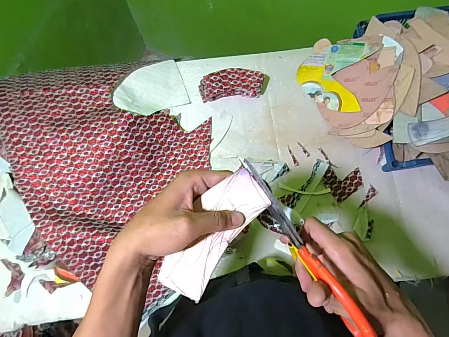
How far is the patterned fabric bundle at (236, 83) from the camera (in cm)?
71.0
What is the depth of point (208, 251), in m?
0.28
